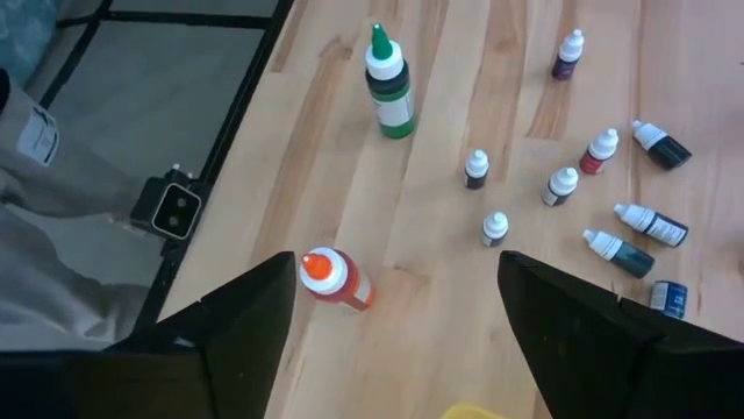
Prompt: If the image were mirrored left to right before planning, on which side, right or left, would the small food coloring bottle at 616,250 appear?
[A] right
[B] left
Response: [B] left

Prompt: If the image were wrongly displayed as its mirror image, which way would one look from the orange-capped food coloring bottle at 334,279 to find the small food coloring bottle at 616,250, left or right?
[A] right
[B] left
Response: [B] left

